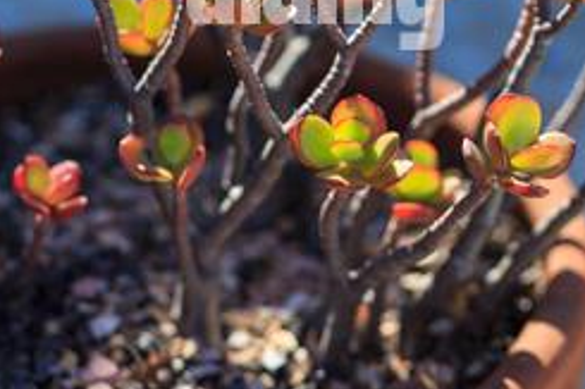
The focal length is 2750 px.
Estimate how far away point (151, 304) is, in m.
1.044
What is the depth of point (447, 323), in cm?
102.4
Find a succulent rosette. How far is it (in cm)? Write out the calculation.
Position in the image: (349, 146)
Opposite edges: (294, 127), (409, 168)
Size in the image = √((409 - 294)² + (168 - 127)²) = 122 px
Real size ≈ 3.9 cm
Distance from the camera = focal length × real size / size in the image = 2750 × 3.9 / 122 = 87.9 cm
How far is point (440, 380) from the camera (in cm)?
100.6
